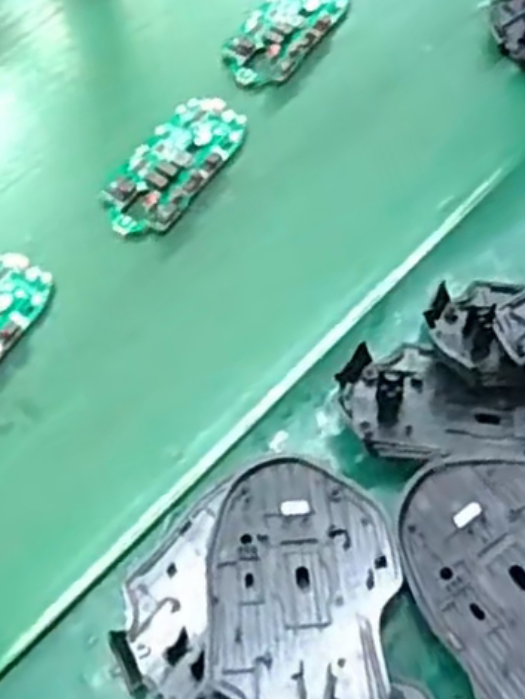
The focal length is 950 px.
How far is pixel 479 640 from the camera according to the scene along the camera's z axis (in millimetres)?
371

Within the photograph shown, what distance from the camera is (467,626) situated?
0.37 metres

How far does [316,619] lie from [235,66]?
32.3 centimetres

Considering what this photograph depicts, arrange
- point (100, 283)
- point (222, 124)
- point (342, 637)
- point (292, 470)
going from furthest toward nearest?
point (222, 124), point (100, 283), point (292, 470), point (342, 637)

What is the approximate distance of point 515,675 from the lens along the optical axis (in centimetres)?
36.3

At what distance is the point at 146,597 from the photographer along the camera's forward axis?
0.39m

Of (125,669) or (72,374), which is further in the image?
(72,374)

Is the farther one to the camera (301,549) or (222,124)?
(222,124)

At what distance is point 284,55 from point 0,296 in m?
0.22

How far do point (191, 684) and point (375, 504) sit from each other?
104mm

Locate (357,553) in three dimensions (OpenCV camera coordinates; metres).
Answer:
(0.038, 0.082, 0.392)

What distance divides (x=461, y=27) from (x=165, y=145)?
0.20 meters

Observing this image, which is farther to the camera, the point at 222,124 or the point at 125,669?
the point at 222,124

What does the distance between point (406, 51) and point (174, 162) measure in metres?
0.16

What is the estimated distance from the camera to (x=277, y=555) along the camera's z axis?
0.39 m

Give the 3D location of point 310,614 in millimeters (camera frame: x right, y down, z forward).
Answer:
(18, 102, 376)

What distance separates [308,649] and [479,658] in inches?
2.50

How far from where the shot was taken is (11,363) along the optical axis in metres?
0.46

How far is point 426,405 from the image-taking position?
426mm

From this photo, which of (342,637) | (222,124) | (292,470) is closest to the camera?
(342,637)

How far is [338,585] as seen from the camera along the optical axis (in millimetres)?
384

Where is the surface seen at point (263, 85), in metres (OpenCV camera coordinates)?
(0.001, -0.153, 0.543)

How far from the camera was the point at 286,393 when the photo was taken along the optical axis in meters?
0.44
